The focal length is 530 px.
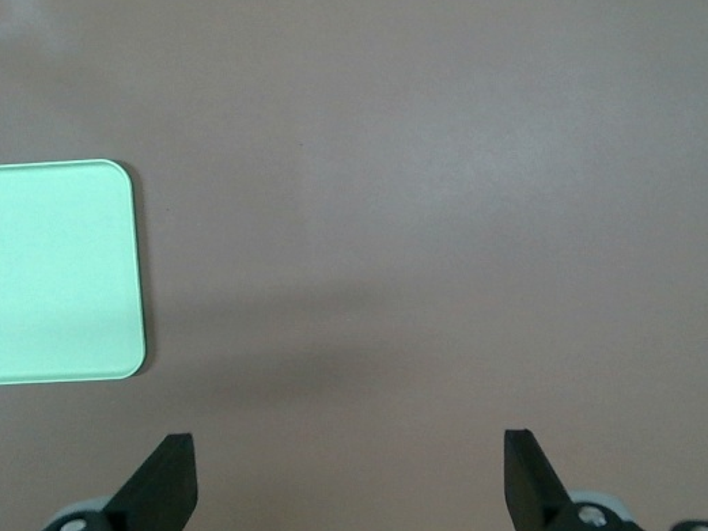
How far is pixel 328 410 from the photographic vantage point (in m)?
0.655

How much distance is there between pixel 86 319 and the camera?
0.662m

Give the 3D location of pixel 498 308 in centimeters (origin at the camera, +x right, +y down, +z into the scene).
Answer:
(17.3, 5.2, 62.5)

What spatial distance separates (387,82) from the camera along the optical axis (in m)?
0.608

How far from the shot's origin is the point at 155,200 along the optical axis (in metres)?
0.646

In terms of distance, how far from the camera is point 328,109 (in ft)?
2.026

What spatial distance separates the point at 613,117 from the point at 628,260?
0.169 metres

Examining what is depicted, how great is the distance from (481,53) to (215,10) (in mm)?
317

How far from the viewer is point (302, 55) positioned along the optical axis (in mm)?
613

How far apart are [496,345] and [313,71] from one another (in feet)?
1.290

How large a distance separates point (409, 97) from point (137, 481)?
0.555 metres

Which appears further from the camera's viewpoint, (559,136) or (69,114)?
(69,114)

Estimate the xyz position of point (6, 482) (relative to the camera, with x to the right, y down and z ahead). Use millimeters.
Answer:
(-440, 276, 699)

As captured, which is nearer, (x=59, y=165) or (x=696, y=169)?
(x=696, y=169)

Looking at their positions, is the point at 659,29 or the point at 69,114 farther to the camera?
the point at 69,114

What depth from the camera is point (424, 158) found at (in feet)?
2.014

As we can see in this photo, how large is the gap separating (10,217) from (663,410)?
82.8 centimetres

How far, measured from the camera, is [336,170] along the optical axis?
2.047 ft

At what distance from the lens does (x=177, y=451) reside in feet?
0.475

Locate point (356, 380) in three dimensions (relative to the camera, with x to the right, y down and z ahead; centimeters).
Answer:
(0.4, 14.1, 64.8)

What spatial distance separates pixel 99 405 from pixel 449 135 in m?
0.545
